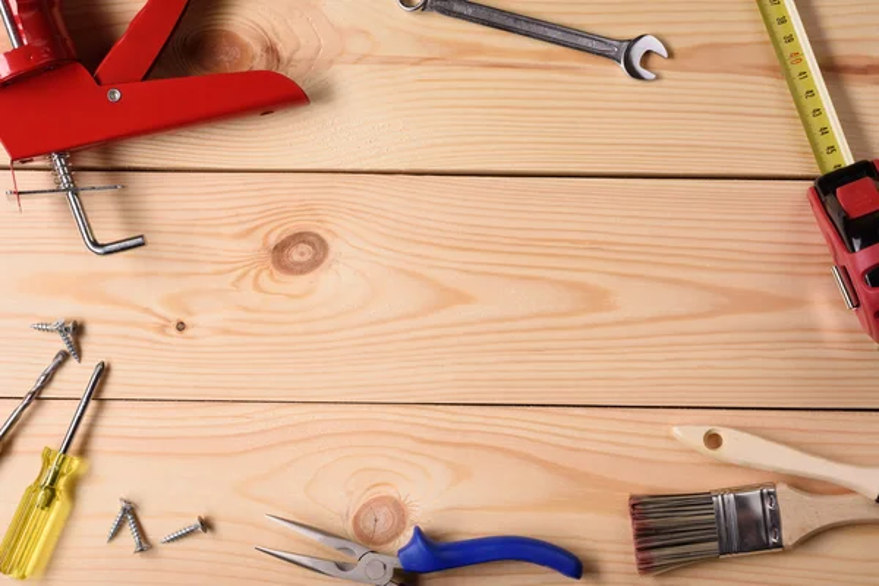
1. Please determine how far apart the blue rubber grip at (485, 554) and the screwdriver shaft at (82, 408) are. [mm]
~229 millimeters
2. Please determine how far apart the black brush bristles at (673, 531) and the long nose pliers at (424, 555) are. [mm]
~132 millimeters
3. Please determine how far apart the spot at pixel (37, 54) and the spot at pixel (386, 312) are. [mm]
~227 millimeters
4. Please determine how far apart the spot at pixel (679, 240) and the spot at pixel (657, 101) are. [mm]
~80 millimeters
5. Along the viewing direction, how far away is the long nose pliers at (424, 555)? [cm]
~73.5 centimeters
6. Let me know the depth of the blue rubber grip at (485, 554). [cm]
~73.4 centimeters
